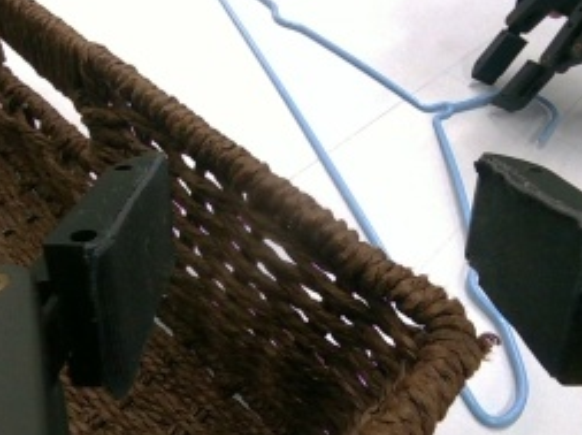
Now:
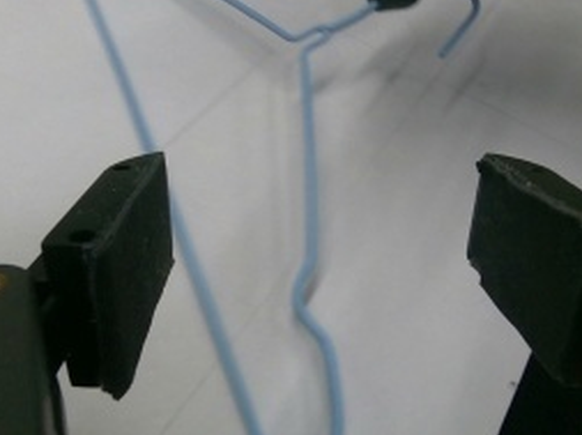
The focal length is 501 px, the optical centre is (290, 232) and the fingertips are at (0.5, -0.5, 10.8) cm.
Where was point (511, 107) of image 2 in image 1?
out of view
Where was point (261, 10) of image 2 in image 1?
[401, 83]
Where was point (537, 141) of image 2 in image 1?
out of view
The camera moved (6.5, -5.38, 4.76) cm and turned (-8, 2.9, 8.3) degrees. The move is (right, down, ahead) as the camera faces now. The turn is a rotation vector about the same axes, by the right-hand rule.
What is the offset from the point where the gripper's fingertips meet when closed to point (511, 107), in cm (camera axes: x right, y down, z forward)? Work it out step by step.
Match in image 1: out of view, so can't triangulate
Estimated depth ≈ 30.1 cm
Right of the camera ≈ 13.4 cm
Down from the camera ≈ -7.6 cm
From the fingertips = (right, down, depth) − fingertips = (13.4, -7.6, 30.1) − (0.5, -0.5, 10.8) = (12.9, -7.1, 19.3) cm
Is that point where the fingertips would close? no
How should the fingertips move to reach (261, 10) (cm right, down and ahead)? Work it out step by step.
Match in image 1: (401, 83)
Lens distortion: small
Without the rotation = (401, 83) rotated by (8, -2.9, -8.3) degrees = (351, -9)
Disparity in x = 351 − 261 = 90 px
Pixels from centre = 351 − 290 = 61 px
Depth = (focal length × move right − pixels from centre × move ahead) ÷ disparity = (501 × 6.5 − 61 × 4.76) ÷ 90 = (3256.5 − 290.36) ÷ 90 = 2966.14 ÷ 90 = 33.0 cm
Right of the camera = (x − centre x) × depth ÷ focal length = (261 − 290) × 33.0 ÷ 501 = -1.9 cm
Down from the camera = (y − centre y) × depth ÷ focal length = (10 − 232) × 33.0 ÷ 501 = -14.6 cm
From the fingertips = (right, down, depth) − fingertips = (-1.9, -14.6, 33.0) − (0.5, -0.5, 10.8) = (-2.4, -14.1, 22.2) cm
Is that point where the fingertips would close? no
